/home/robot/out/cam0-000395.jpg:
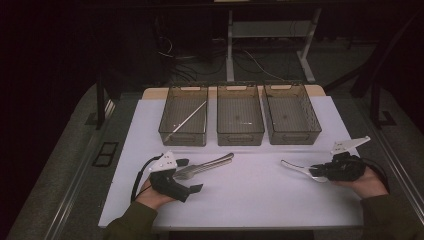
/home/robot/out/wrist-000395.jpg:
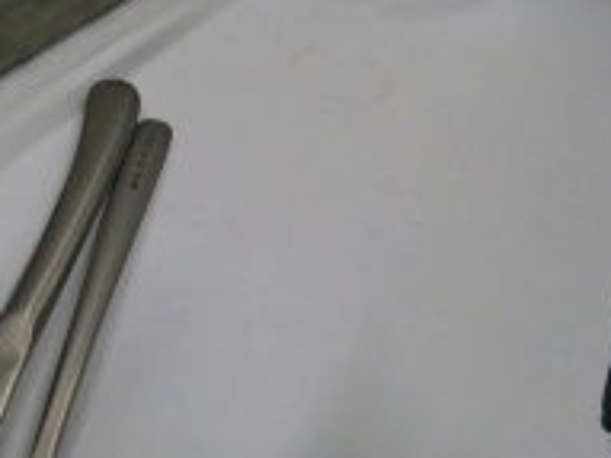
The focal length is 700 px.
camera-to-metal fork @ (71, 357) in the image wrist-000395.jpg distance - 0.16 m.
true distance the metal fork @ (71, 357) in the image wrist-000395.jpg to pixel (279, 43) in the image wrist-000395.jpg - 0.18 m.
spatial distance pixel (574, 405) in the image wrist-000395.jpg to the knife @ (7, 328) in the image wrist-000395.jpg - 0.14 m.
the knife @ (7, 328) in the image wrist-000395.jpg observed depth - 0.16 m.
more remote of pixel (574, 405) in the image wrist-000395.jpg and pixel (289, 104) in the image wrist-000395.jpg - Pixel (289, 104) in the image wrist-000395.jpg.
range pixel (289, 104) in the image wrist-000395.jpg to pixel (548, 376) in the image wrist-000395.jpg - 0.13 m.
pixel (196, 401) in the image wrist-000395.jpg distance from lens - 0.16 m.
